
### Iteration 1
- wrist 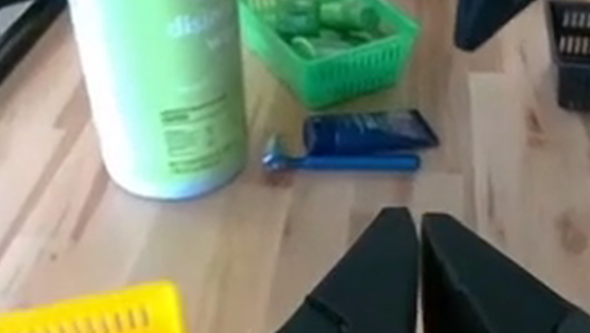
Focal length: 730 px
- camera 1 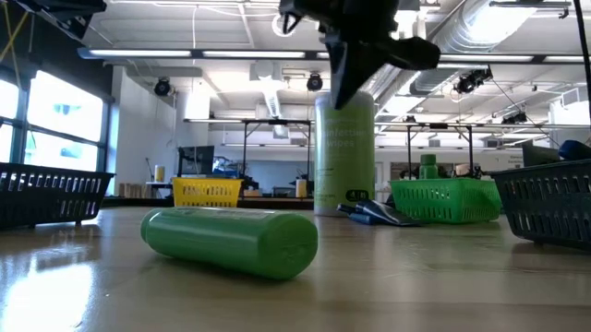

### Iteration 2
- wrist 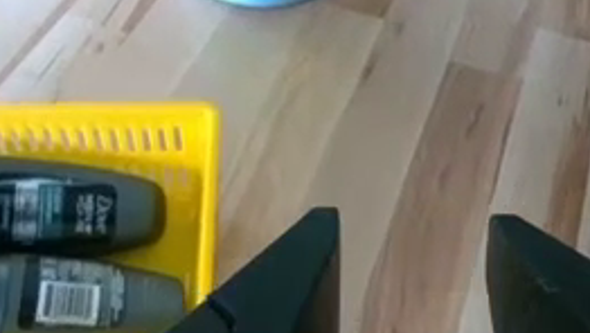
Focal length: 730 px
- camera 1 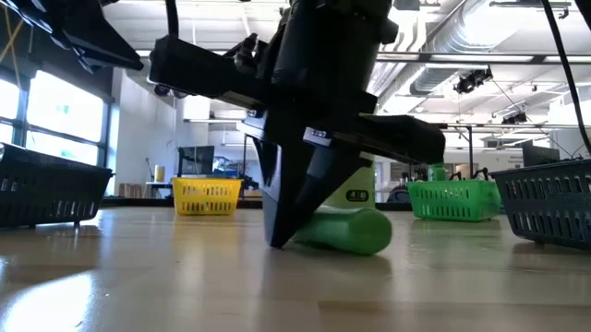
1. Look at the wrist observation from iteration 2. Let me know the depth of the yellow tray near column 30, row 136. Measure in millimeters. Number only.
326
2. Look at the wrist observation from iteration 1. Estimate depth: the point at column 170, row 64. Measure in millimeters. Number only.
459
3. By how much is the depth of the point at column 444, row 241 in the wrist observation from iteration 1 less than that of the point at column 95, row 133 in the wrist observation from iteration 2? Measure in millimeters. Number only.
235
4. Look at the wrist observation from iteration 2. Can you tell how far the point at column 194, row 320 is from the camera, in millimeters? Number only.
73
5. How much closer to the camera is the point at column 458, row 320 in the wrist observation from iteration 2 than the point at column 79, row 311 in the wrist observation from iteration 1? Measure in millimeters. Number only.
71
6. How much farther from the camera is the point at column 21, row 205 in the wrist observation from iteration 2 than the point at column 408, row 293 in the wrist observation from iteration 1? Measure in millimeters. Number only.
233
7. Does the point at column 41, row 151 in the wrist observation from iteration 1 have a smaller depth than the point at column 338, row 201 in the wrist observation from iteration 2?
no
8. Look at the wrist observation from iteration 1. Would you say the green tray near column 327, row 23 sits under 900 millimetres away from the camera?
yes
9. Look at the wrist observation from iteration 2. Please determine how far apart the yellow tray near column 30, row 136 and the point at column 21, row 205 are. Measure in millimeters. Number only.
34
